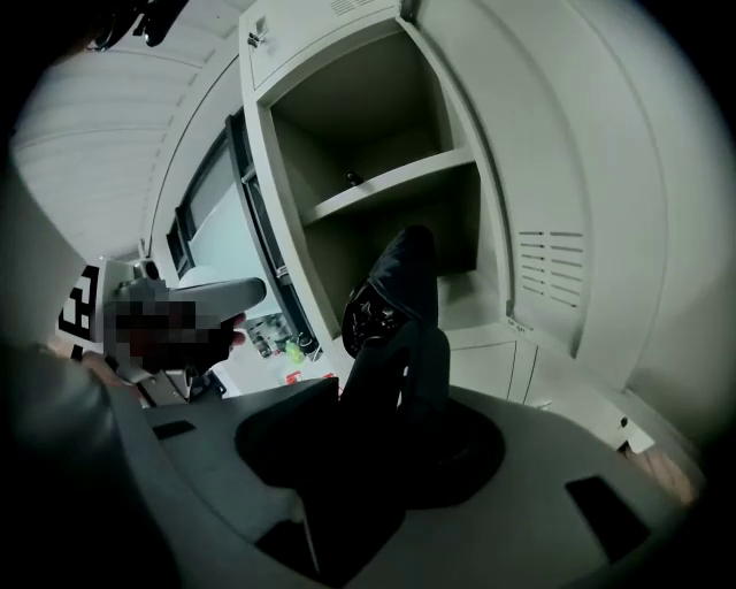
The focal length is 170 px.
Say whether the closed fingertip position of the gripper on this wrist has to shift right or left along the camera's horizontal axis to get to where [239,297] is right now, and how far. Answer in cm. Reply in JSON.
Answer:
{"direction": "left", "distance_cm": 10.0}

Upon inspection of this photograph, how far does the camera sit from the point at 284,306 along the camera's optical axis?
4.303 ft

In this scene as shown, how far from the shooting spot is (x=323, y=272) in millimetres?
290

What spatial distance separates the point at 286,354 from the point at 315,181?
1514 millimetres

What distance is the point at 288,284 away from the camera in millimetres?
1326

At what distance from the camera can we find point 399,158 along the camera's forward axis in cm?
47.0

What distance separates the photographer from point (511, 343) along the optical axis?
17.6 centimetres

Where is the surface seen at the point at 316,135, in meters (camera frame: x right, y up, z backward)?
(-0.135, 0.404, -0.345)

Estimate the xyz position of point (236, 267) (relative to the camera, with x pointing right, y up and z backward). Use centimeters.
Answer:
(-133.1, 24.9, -148.2)

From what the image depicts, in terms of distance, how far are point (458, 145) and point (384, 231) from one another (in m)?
0.36

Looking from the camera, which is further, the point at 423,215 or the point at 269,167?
the point at 423,215

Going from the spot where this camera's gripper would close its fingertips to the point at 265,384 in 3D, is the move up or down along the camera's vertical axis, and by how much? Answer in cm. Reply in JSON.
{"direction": "down", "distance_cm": 63.3}

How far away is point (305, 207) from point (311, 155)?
0.15m

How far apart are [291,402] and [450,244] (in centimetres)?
56.1

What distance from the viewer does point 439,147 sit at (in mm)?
371

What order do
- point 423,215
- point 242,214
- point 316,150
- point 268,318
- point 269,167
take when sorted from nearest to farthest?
point 269,167
point 316,150
point 423,215
point 242,214
point 268,318

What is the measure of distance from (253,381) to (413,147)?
1547 mm

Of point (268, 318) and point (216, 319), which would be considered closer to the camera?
point (216, 319)

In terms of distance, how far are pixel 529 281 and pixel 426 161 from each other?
0.610ft

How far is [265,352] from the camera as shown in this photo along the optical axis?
148.5cm

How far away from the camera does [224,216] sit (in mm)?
1326

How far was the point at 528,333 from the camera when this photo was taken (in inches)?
5.43

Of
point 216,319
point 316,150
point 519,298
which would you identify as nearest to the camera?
point 216,319

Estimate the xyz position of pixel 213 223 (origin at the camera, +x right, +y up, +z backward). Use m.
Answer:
(-1.687, 0.742, -1.429)

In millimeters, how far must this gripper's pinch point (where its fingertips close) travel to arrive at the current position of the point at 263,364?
1378

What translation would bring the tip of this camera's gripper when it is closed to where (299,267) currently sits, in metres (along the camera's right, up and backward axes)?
(-0.094, 0.089, -0.133)
